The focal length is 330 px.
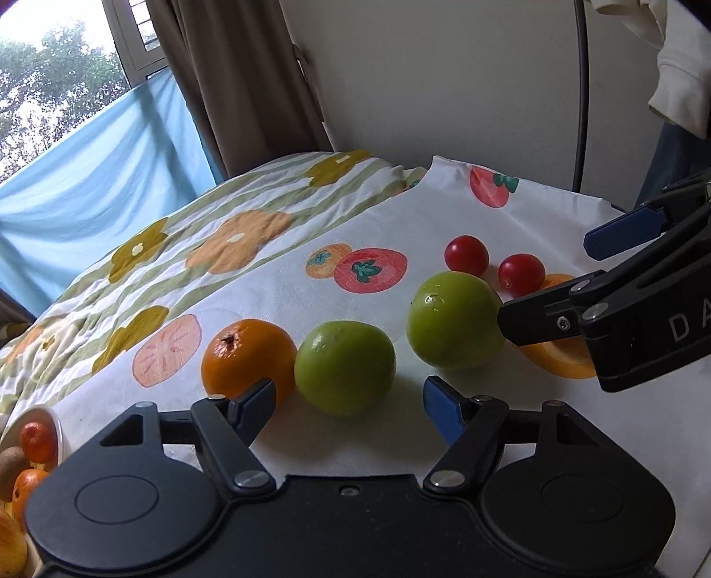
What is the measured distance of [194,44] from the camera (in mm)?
850

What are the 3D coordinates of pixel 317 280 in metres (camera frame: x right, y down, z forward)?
(-0.027, -0.023, 0.271)

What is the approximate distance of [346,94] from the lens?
3.414 ft

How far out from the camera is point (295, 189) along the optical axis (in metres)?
0.894

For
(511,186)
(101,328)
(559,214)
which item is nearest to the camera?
(559,214)

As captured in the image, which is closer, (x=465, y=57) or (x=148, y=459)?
(x=148, y=459)

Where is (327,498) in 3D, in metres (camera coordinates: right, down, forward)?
(-0.004, 0.037, 0.057)

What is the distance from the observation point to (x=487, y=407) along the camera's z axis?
0.309 feet

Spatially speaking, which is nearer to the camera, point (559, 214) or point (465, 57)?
point (559, 214)

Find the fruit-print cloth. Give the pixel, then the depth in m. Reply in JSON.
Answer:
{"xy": [391, 214], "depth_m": 0.319}

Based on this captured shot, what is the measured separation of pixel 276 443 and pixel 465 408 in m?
0.116

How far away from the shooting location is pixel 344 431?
17.0cm

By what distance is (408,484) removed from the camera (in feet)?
0.199

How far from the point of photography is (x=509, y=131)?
644 mm

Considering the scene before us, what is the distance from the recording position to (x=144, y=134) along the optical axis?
1.078 metres

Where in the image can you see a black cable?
(584,89)

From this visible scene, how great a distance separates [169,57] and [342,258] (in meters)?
1.318

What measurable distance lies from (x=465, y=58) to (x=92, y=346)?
1162 millimetres

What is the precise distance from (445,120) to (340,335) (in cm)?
86.7
